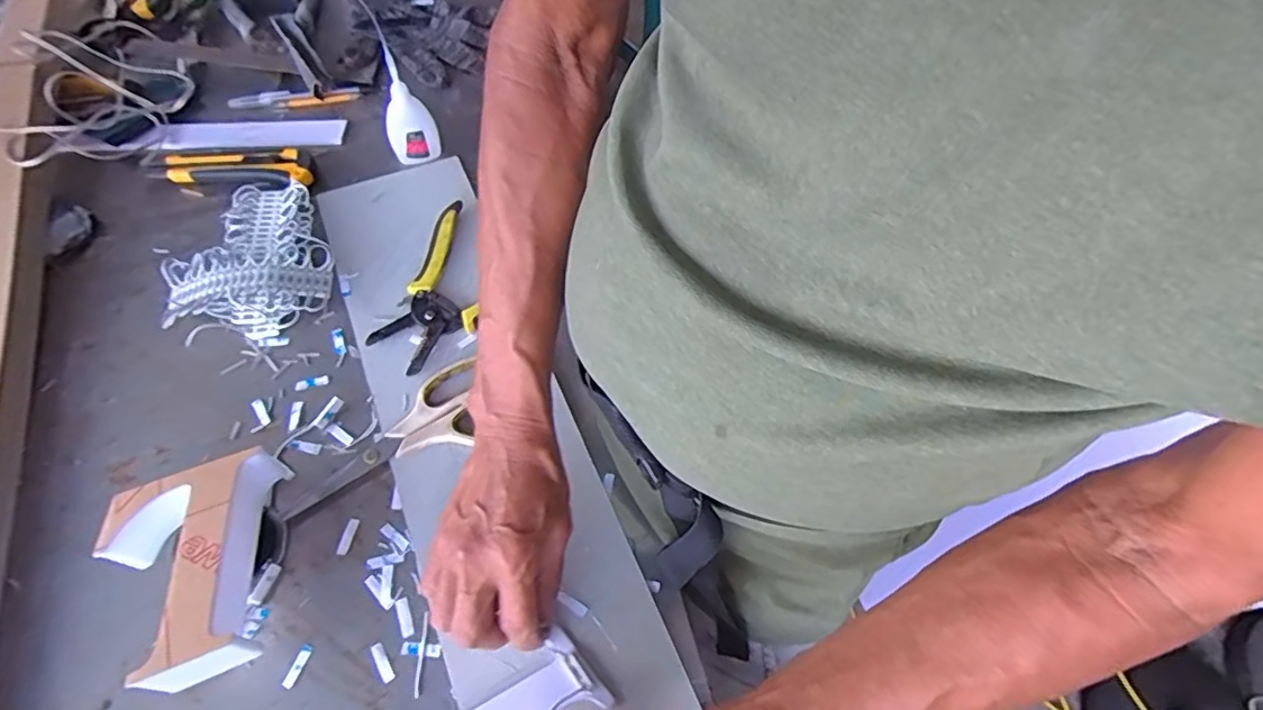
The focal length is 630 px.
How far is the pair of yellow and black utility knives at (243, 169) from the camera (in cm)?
60.5
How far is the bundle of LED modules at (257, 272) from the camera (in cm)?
54.5
